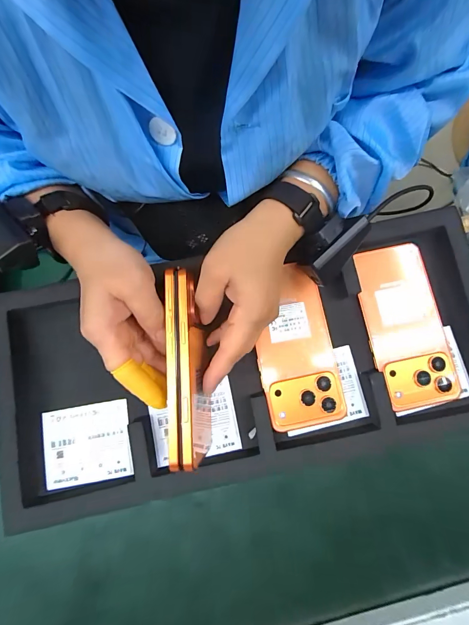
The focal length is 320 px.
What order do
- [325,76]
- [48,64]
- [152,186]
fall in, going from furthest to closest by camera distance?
[152,186] → [325,76] → [48,64]

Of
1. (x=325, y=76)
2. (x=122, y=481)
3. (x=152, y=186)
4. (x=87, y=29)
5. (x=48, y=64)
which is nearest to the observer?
(x=87, y=29)

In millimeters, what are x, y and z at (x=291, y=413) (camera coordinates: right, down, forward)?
(56, 98, 316)

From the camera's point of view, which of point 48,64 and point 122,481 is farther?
point 122,481

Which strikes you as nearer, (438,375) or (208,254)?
(208,254)

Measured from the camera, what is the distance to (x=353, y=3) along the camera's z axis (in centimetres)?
17.4

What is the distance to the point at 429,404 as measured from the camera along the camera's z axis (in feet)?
1.030

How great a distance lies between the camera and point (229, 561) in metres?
0.334

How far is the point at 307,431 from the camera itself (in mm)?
321

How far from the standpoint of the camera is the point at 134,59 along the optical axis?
0.182 metres

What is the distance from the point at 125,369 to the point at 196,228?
168mm

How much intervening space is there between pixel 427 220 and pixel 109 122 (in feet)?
1.035

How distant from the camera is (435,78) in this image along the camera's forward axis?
0.795 ft

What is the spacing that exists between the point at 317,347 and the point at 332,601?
9.26 inches

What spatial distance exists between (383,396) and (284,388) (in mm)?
94

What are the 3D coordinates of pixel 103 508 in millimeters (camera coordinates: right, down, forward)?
(-118, 177, 306)

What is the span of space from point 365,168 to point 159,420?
301 mm

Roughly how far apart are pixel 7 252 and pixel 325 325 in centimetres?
28.2

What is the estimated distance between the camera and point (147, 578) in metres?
0.329

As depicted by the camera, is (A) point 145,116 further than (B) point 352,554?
No

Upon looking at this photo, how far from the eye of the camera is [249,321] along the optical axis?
9.83 inches

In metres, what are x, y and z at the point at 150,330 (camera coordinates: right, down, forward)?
(-0.069, 0.015, 0.272)

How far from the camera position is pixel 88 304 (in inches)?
9.86
